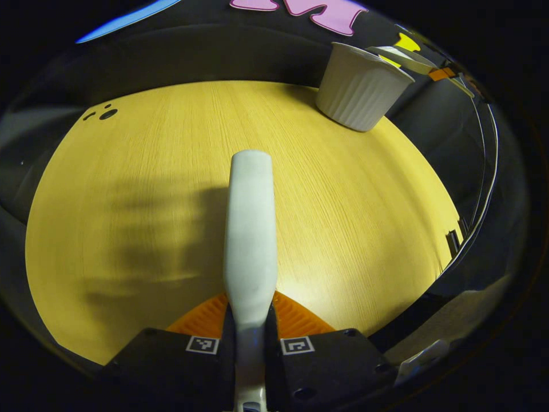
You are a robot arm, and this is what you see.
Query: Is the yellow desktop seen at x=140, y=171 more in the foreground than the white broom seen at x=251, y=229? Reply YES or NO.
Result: NO
